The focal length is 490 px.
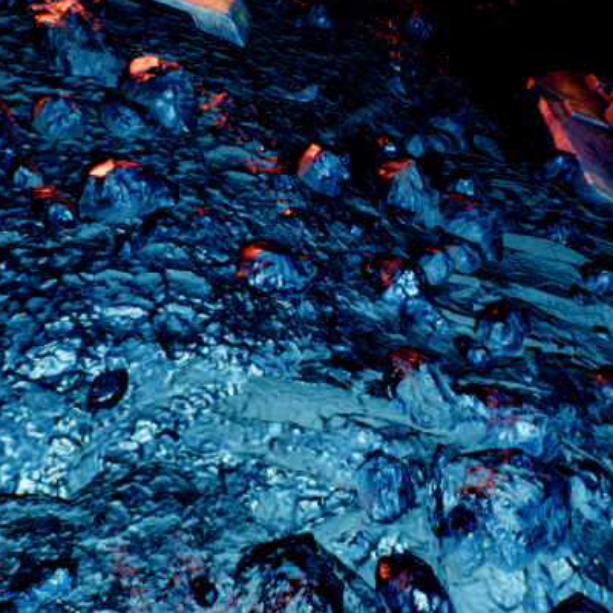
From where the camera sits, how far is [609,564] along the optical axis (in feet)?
4.77

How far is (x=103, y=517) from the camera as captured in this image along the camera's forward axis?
3.87ft

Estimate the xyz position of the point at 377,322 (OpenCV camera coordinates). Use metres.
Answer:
(0.26, 0.05, 1.74)

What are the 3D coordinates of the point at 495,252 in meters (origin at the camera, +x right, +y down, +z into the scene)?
(0.89, -0.26, 2.20)

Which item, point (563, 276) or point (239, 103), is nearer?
point (239, 103)

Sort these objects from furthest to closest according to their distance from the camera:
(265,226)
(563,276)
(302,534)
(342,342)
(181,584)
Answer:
1. (563,276)
2. (265,226)
3. (342,342)
4. (302,534)
5. (181,584)

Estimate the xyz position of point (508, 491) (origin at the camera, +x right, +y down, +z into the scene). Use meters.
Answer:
(0.60, 0.54, 1.43)

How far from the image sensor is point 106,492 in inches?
47.8

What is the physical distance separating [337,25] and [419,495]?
2.72m

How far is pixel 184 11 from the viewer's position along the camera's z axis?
243 centimetres

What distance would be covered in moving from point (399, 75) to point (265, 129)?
3.65 ft

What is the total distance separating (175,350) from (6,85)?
3.86 ft

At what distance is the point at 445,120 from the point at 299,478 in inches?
86.9

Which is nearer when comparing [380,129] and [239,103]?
[239,103]

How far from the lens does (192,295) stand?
1521 millimetres

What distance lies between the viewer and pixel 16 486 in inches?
46.2

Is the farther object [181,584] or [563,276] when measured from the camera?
[563,276]

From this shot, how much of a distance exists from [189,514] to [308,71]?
216cm

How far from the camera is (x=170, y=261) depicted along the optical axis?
156 cm

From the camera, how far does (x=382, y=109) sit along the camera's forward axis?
2.61 meters

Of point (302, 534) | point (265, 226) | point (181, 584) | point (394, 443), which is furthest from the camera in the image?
point (265, 226)

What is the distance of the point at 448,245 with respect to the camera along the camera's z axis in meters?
2.09

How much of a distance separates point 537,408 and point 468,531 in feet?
1.61
